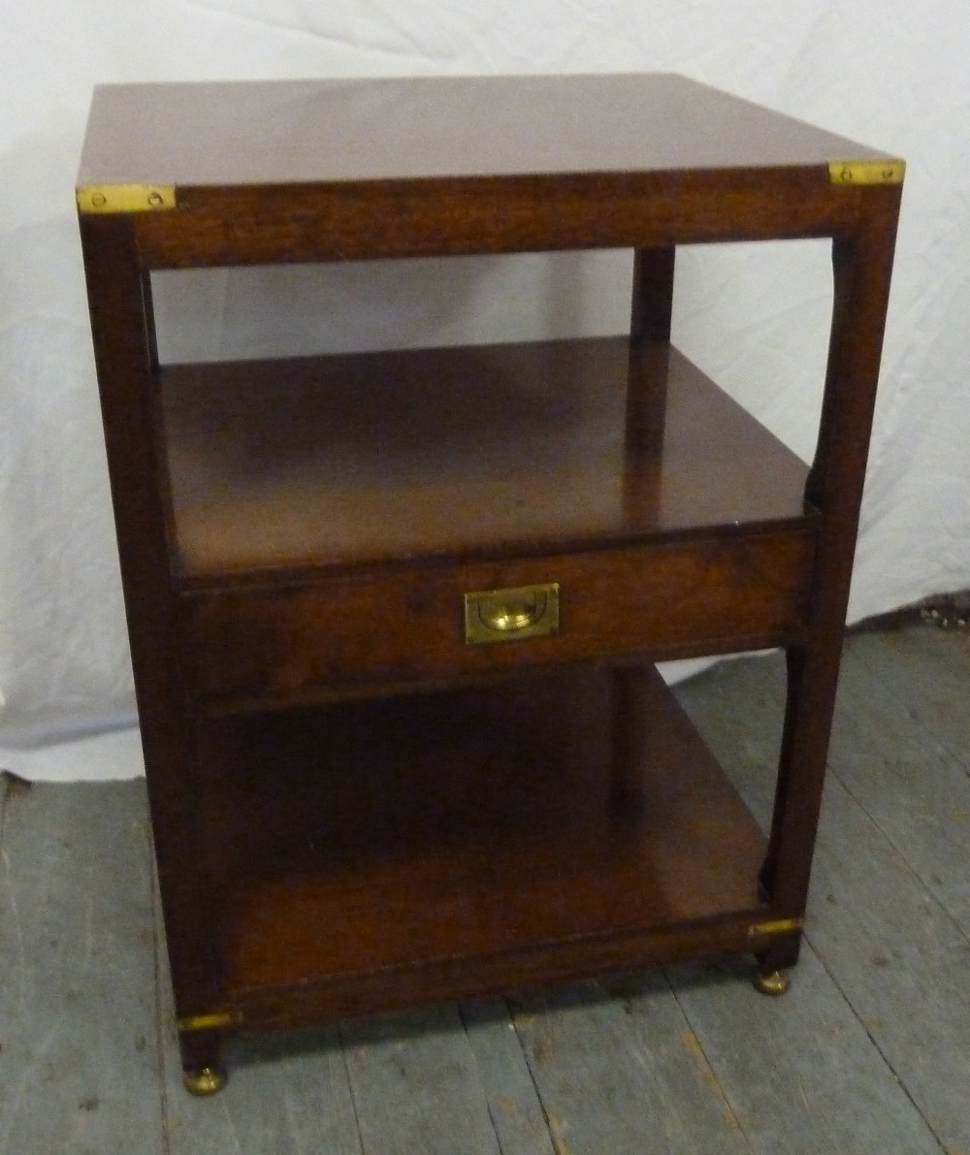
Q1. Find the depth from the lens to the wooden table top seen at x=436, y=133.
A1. 1217 millimeters

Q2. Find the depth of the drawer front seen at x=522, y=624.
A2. 1225 millimeters

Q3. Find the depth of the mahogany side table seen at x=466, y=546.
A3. 1197 millimeters

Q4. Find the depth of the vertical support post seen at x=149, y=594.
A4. 1158 millimeters

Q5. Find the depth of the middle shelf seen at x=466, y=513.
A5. 1237 millimeters

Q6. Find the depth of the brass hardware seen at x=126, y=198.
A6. 1066 millimeters

